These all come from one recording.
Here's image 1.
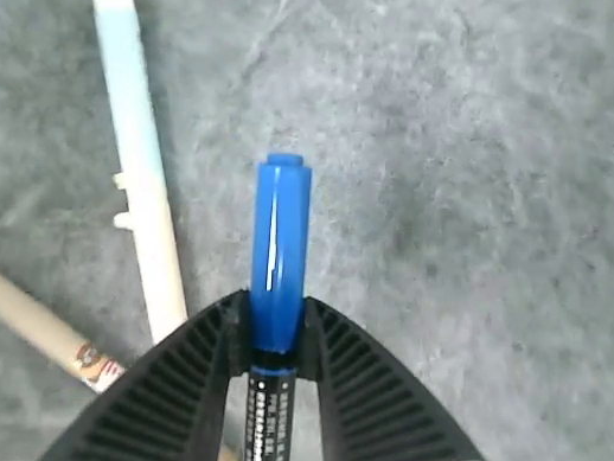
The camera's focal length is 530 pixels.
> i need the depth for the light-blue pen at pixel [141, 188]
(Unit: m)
Approximately 0.167m
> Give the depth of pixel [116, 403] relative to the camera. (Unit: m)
Approximately 0.090m
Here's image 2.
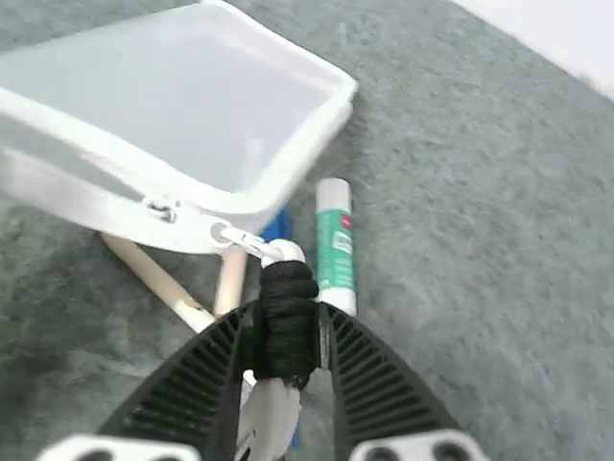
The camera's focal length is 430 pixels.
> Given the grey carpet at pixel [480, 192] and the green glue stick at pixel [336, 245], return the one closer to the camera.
The green glue stick
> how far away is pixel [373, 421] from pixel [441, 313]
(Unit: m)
Approximately 0.170m
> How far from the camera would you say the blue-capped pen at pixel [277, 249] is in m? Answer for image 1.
Approximately 0.121m
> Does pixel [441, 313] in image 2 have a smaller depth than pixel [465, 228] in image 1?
No
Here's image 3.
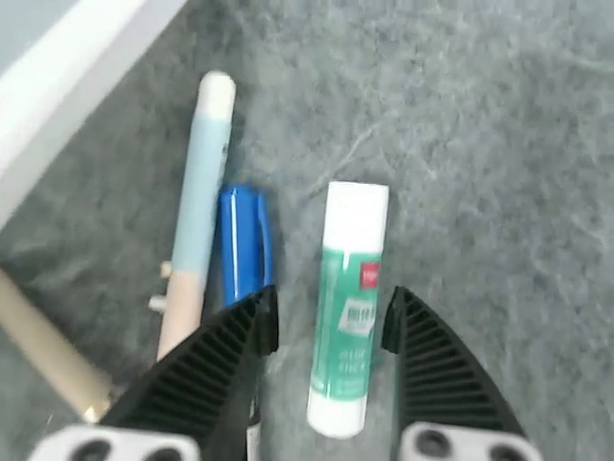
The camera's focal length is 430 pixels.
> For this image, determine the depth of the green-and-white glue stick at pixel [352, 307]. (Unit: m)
Approximately 0.143m
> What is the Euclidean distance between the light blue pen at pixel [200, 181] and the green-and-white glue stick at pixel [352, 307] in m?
Approximately 0.064m
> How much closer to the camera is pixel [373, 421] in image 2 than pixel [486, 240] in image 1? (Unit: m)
0.096m
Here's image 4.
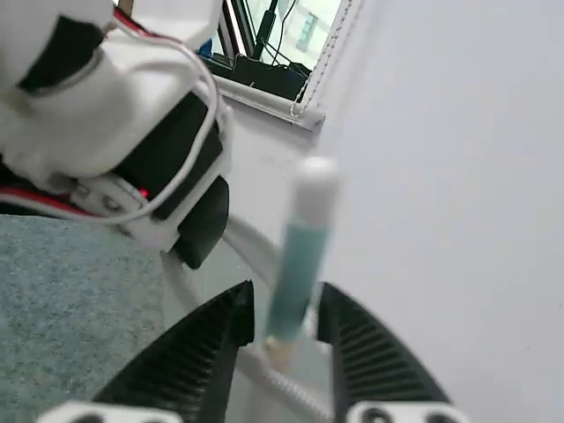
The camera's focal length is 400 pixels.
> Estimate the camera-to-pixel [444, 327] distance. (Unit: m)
Approximately 0.447m
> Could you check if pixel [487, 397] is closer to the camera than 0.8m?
Yes
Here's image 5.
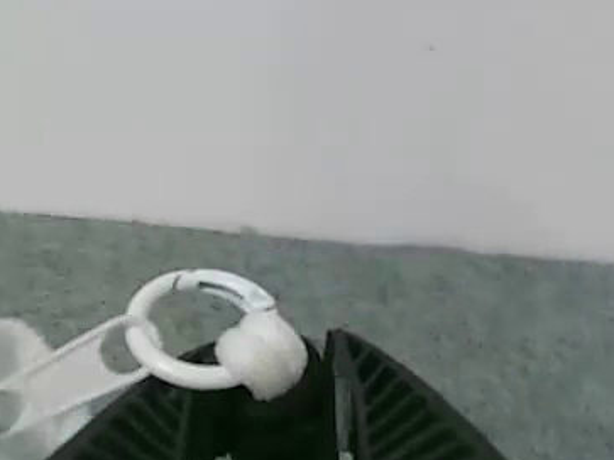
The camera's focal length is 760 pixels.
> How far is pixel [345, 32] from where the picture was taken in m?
Approximately 0.403m
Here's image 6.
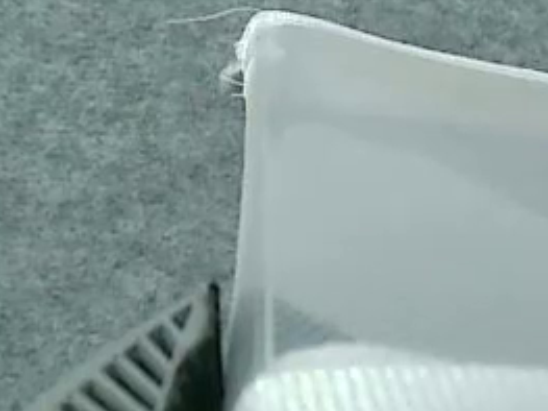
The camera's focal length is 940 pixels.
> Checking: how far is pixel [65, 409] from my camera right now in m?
Approximately 0.104m
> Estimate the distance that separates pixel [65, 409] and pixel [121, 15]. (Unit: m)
Approximately 0.241m
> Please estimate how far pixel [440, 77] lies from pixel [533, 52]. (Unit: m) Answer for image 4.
Approximately 0.100m
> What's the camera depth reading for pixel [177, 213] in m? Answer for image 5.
Approximately 0.462m
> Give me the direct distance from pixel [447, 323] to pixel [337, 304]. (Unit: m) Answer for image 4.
Approximately 0.382m
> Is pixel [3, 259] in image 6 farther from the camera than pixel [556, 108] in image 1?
Yes
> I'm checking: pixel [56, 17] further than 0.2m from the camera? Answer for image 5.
Yes
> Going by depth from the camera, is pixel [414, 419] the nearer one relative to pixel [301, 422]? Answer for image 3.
Yes
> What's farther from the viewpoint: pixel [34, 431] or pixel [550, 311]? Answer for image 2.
Pixel [550, 311]
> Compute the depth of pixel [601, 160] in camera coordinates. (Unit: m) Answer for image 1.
Approximately 0.174m
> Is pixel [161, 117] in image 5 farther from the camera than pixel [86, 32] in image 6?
Yes
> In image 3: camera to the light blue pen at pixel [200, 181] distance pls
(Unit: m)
Approximately 0.139m
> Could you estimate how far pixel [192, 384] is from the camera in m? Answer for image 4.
Approximately 0.083m
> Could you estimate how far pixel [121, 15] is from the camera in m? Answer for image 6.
Approximately 0.327m
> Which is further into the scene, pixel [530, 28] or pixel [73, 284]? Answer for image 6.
Pixel [530, 28]
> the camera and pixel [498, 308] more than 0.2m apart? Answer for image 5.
Yes
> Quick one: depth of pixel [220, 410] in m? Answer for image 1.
Approximately 0.108m
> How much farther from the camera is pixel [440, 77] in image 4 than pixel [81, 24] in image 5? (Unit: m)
0.079m
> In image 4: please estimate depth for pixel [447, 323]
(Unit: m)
Approximately 0.445m
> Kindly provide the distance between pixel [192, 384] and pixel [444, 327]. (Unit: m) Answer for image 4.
Approximately 0.423m
